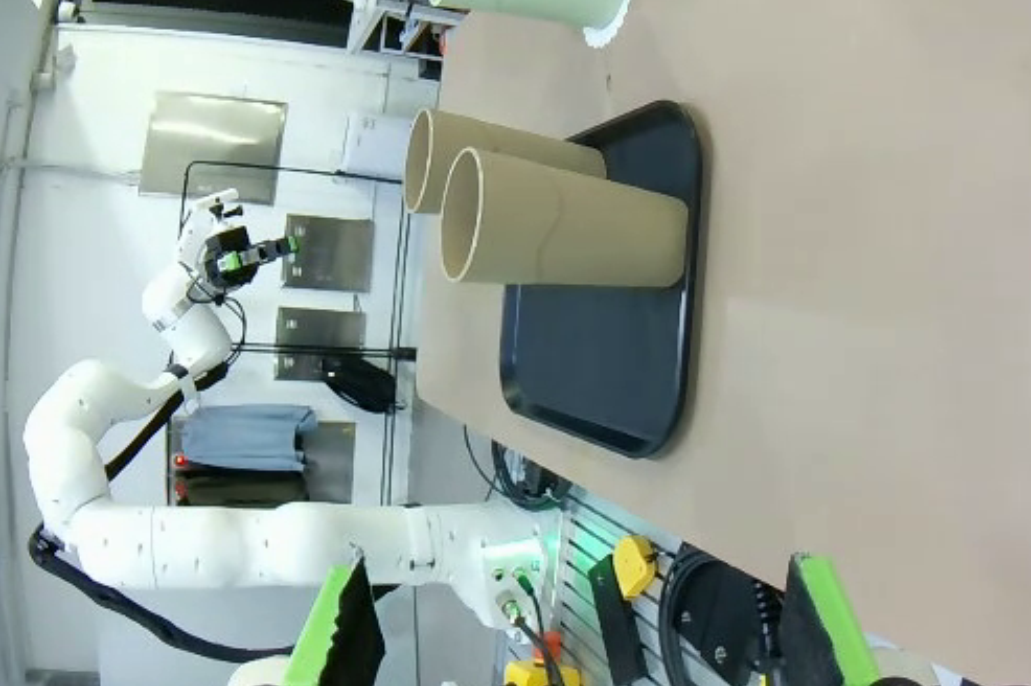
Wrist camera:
The longest visible dimension of the tan cup seen at (x=521, y=222) is 6.5 inches.
